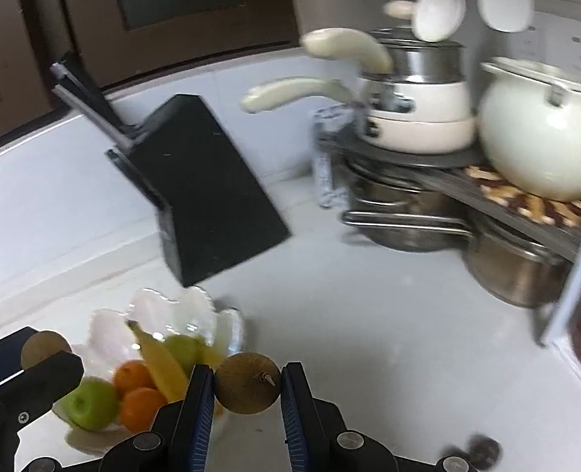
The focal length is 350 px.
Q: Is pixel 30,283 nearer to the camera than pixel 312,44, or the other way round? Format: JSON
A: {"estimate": "pixel 312,44"}
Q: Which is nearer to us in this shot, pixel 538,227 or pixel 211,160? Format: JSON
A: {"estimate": "pixel 538,227"}
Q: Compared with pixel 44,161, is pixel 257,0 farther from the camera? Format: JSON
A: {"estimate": true}
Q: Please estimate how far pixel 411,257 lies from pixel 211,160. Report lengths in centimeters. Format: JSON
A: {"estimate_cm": 27.9}
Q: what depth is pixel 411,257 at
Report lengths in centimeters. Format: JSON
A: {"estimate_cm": 45.0}
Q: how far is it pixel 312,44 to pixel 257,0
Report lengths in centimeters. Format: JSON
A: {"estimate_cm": 32.6}
